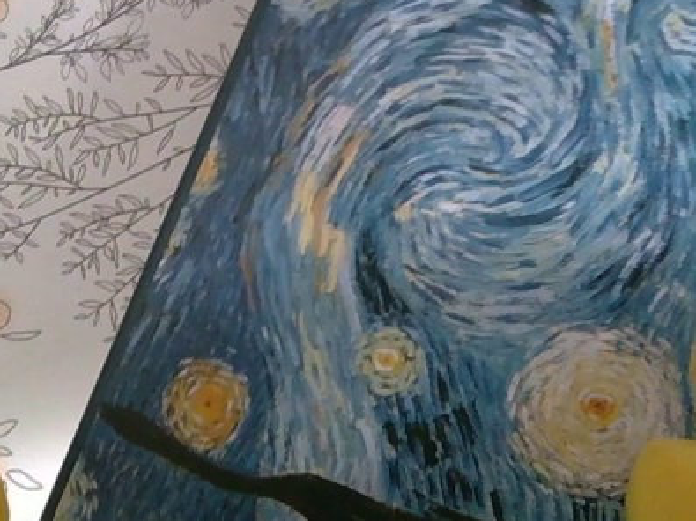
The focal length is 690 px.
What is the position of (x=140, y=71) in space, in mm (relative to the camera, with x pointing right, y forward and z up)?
(-57, 184, 52)

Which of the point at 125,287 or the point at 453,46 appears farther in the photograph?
the point at 125,287

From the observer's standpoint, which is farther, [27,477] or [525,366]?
[27,477]

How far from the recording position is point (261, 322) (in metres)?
0.10

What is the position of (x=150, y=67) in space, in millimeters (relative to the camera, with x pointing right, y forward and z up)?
(-54, 184, 53)

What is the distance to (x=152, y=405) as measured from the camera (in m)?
0.10

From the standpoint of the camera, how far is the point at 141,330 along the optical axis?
10.1cm

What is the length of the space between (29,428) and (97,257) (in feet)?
0.16

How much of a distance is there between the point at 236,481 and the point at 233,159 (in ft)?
0.15

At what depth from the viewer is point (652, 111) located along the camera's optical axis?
0.313ft

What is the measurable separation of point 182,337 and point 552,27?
2.75 inches

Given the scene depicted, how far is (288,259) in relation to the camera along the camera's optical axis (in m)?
0.10

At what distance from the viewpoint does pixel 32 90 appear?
0.19 m

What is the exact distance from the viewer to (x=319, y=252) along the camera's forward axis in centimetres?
9.7

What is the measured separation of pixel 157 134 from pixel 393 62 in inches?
3.98

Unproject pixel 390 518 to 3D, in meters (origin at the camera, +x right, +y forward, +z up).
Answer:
(0.006, 0.095, -0.035)

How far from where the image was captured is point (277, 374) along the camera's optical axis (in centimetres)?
9.8

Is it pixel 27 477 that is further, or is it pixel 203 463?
pixel 27 477

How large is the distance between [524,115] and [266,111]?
0.04 meters

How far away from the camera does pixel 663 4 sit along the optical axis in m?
0.10
